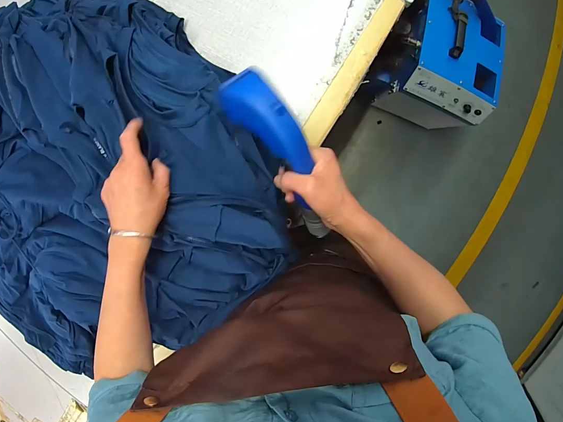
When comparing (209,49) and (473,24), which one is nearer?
(209,49)

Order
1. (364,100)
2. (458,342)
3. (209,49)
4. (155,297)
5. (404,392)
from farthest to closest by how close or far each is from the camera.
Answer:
(364,100)
(209,49)
(155,297)
(458,342)
(404,392)

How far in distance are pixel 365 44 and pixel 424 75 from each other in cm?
35.4

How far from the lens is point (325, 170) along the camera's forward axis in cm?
38.2

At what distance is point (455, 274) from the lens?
1.401 metres

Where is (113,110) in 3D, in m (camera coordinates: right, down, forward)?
(-0.216, -0.131, 0.361)

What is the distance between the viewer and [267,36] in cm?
45.6

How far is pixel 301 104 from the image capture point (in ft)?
1.562

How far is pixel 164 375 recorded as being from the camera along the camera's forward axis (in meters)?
0.267

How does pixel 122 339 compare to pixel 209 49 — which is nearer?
pixel 122 339

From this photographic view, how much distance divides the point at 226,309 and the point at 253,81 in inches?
12.28

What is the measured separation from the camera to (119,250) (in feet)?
1.091

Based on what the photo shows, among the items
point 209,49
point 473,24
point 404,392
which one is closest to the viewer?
point 404,392

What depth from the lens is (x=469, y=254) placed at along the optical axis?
1340 millimetres

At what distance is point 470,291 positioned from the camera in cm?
141.0

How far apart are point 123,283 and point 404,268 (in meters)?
0.330

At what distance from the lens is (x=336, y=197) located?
1.242ft

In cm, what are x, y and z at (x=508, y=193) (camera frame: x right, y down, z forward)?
(111.0, -6.4, 125.8)

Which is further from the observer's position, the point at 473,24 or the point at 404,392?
the point at 473,24

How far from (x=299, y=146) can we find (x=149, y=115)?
8.20 inches

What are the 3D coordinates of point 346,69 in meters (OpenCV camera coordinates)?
(0.108, -0.219, 0.463)

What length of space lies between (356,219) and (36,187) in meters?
0.487

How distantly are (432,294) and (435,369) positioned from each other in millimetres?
125
